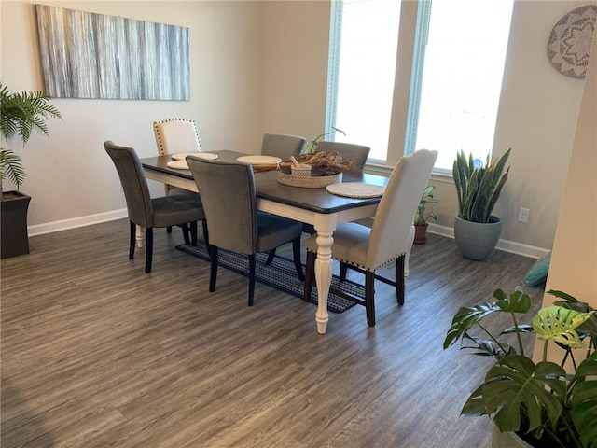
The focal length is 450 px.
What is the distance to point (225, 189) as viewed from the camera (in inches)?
99.4

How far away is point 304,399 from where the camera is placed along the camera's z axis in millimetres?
1950

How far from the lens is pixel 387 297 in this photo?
296 centimetres

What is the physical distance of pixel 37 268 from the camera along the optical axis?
3213mm

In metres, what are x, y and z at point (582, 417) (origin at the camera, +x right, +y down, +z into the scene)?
(0.70, 0.47, 1.09)

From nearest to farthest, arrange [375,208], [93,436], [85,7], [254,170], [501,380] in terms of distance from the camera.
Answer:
[501,380]
[93,436]
[375,208]
[254,170]
[85,7]

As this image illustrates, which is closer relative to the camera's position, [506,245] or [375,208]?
[375,208]

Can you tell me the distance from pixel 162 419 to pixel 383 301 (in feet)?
5.17

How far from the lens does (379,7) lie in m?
4.51

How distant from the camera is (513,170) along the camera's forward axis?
3.86 metres

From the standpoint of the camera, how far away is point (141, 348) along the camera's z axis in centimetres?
228

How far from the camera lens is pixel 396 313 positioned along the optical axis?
9.02ft

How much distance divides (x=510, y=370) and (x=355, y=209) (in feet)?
4.44

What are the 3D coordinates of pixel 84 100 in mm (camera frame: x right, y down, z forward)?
(-1913, -1104, 3984)

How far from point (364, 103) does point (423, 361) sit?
3242 millimetres

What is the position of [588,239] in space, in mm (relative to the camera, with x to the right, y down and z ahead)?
(878, 47, 1352)

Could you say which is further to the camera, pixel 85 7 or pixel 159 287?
pixel 85 7

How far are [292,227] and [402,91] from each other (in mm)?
2258

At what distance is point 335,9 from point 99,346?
13.5 feet

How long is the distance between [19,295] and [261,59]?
3918mm

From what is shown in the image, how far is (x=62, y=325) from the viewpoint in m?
2.48

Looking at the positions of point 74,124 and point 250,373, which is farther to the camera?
point 74,124

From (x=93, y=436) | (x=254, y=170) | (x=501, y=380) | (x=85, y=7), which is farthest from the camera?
(x=85, y=7)
